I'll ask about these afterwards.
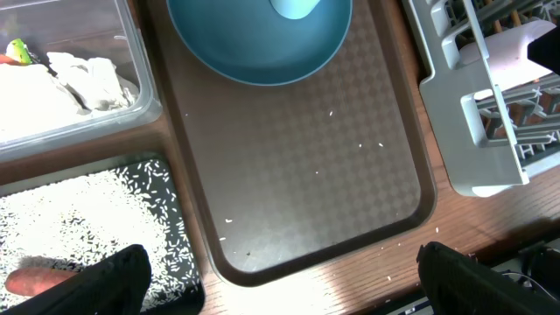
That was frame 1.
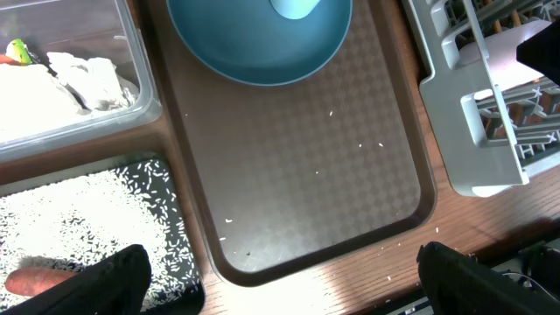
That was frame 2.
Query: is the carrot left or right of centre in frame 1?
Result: left
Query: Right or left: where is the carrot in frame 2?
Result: left
